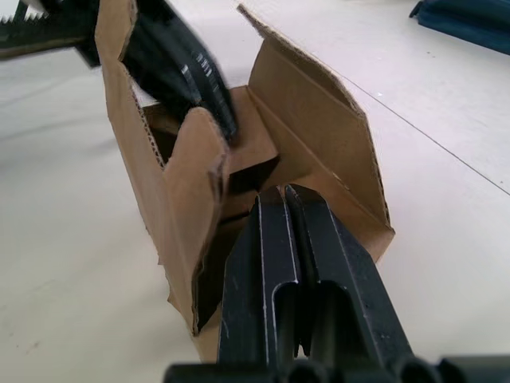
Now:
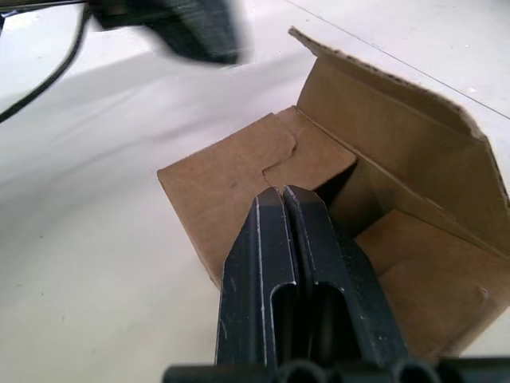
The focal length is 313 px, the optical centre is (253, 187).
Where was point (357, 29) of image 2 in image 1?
[295, 25]
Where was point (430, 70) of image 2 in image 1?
[355, 69]
